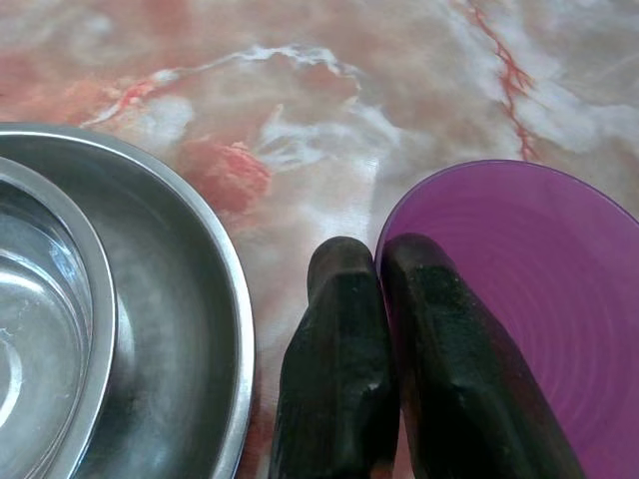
> In this picture, how far from the camera is pixel (392, 18)? No need to be exact.
274 mm
> What's the additional depth of pixel (185, 111) compared with pixel (150, 215)? No need to be exact.
48 mm
> How far is pixel (591, 388) from pixel (31, 310)? No need to be exact.
193 mm
> Relative to the camera, is pixel (591, 388) nearer than pixel (127, 48)? True or false?
True
> What's the range from the camera to pixel (58, 161)? No need to be exact.
170 mm
> In three-dimensional space, how far apart are pixel (58, 161) and pixel (150, 215)? No need to be exact.
46 mm
> How much distance separates the camera from pixel (31, 310)? No need to be exact.
151 mm
